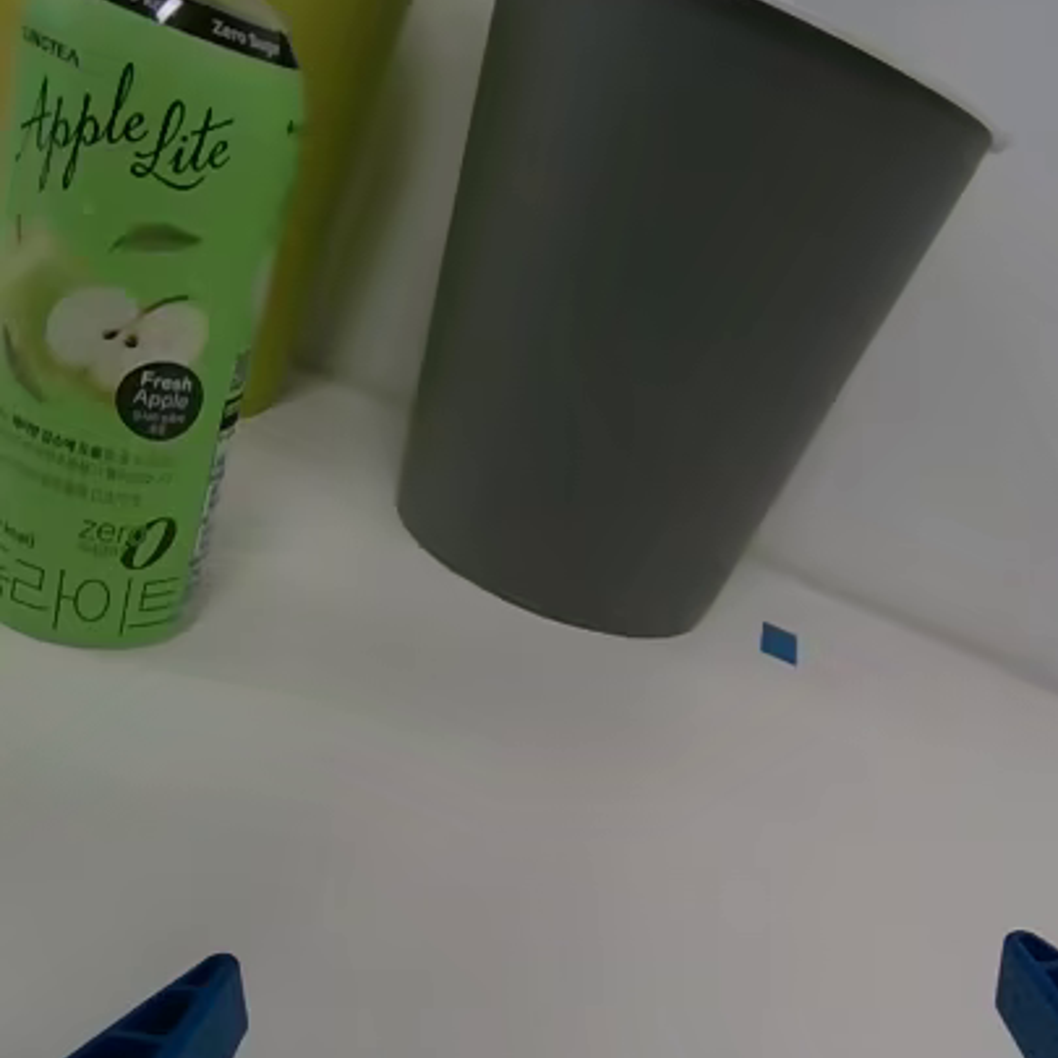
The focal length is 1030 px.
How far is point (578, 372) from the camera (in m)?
0.373
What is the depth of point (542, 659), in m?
0.395
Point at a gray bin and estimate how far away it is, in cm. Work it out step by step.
Location: (670, 283)
Endpoints: (462, 576), (765, 0)
Apparent size = sqrt((765 - 462)^2 + (576 - 0)^2) = 651 px
True size: about 22.9 cm
Depth = focal length * true size / apparent size = 1030 * 22.9 / 651 = 36.2 cm
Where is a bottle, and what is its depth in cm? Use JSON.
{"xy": [144, 257], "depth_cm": 23.9}
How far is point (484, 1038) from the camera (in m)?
0.232
